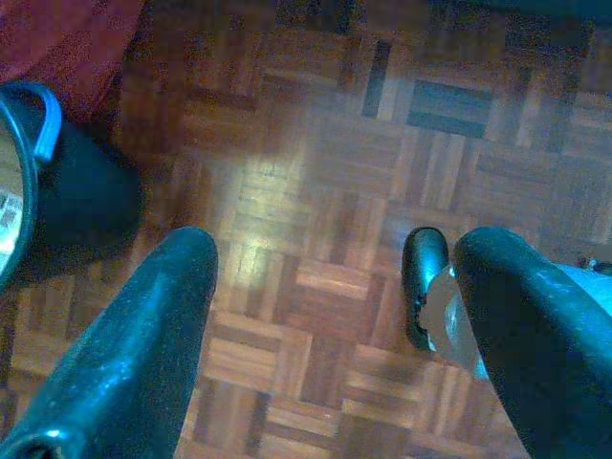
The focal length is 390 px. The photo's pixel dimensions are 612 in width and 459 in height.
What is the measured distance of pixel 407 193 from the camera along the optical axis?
0.606m

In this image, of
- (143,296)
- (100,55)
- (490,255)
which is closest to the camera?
(143,296)

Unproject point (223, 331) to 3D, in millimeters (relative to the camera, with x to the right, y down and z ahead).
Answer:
(-139, 162, 637)

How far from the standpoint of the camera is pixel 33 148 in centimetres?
35.7

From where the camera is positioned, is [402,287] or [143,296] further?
[402,287]

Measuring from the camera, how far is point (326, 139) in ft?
2.010

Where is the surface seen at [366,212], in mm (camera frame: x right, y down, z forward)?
(92, -31, 613)

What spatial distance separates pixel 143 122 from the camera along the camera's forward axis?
63.1cm

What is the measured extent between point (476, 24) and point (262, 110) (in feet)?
1.153

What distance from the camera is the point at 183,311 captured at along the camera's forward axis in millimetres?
70

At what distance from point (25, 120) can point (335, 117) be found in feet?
1.319

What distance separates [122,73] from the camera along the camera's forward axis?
24.54 inches

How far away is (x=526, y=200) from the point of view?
0.591 m

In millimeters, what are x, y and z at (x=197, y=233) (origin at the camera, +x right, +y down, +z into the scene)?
(-27, 0, 96)

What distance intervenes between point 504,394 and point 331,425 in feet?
2.037

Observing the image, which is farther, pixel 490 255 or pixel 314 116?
pixel 314 116

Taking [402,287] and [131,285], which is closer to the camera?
[131,285]

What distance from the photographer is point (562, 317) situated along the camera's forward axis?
64 millimetres

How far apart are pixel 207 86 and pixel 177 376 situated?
62.6 centimetres

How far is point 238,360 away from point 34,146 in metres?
0.429

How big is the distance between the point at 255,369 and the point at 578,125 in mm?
631

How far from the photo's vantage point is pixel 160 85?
62.4 centimetres

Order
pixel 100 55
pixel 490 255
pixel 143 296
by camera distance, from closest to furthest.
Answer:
pixel 143 296 → pixel 490 255 → pixel 100 55
